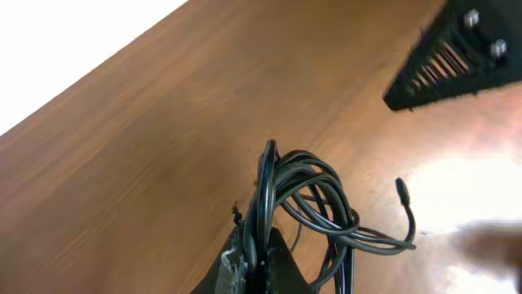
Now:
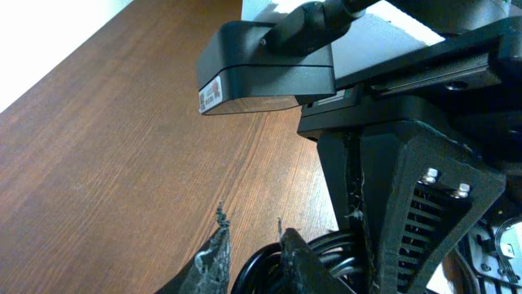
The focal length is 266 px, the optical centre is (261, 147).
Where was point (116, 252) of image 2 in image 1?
[216, 158]
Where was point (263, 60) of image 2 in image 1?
moved
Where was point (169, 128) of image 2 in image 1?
[278, 70]
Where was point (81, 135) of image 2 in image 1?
[206, 58]
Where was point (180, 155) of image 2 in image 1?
[282, 96]
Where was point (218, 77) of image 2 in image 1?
moved
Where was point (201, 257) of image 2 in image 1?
on the gripper
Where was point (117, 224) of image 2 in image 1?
[220, 136]
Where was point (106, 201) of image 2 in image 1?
[216, 116]
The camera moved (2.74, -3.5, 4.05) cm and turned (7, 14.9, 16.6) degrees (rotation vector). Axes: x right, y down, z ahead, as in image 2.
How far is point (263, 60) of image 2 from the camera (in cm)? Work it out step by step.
Same point in image 1: it moved, so can't triangulate
Estimated depth ≈ 7.9 cm
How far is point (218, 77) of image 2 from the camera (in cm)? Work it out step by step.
Same point in image 1: it moved, so can't triangulate
Estimated depth ≈ 8.3 cm
